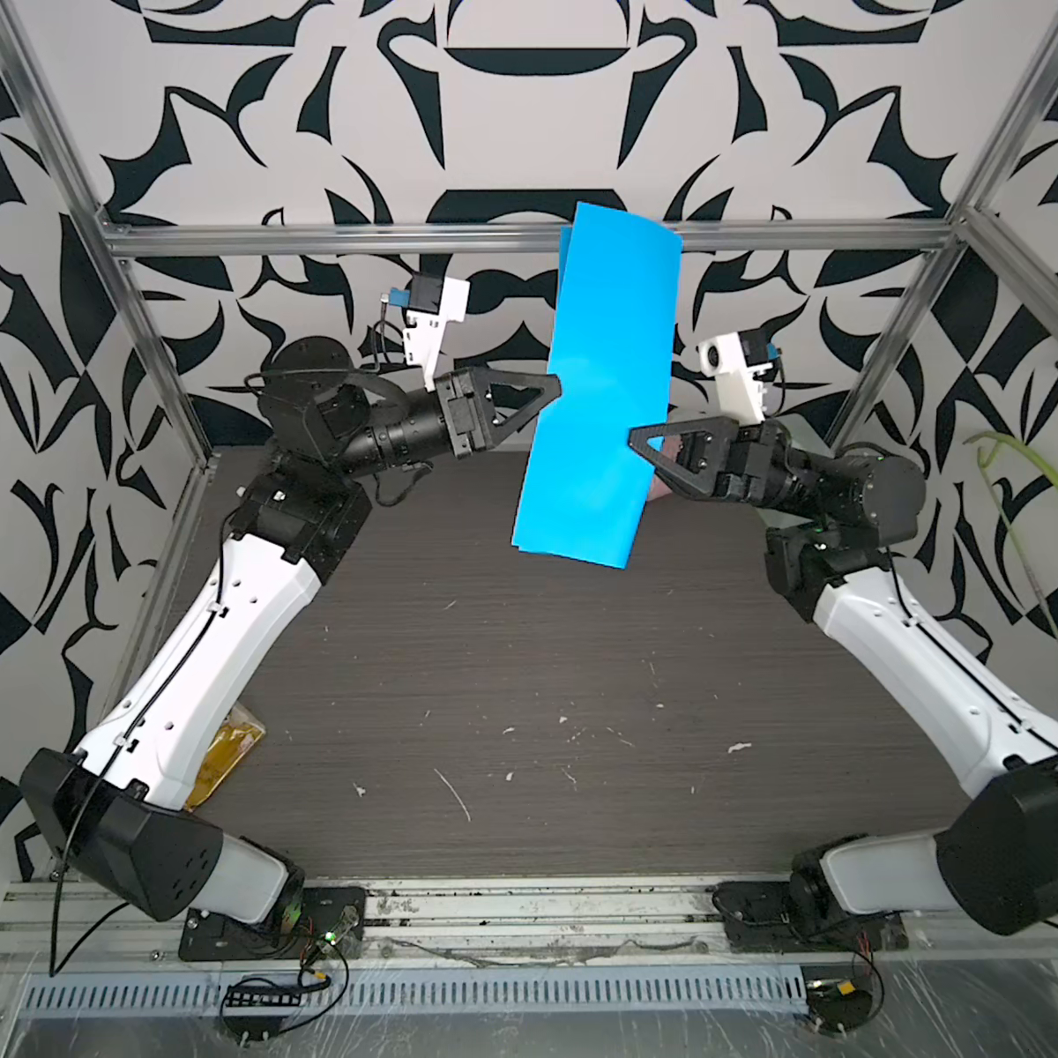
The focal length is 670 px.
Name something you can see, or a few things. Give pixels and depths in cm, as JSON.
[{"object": "white slotted cable duct", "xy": [47, 1001], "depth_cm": 70.7}, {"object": "aluminium frame", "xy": [51, 924], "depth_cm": 37.6}, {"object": "yellow plastic packet", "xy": [234, 738], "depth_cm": 87.8}]
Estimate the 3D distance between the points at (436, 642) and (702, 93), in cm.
80.2
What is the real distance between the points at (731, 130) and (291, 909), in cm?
103.3
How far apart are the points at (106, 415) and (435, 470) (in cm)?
67.2
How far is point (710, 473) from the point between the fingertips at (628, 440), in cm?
7.1
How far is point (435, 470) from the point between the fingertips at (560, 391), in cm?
12.4
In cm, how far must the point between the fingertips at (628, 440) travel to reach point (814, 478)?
16.0
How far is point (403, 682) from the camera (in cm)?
94.4
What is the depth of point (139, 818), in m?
0.39
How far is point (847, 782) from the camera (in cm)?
86.2
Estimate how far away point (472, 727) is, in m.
0.90
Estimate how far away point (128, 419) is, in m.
1.03
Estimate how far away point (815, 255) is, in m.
0.99
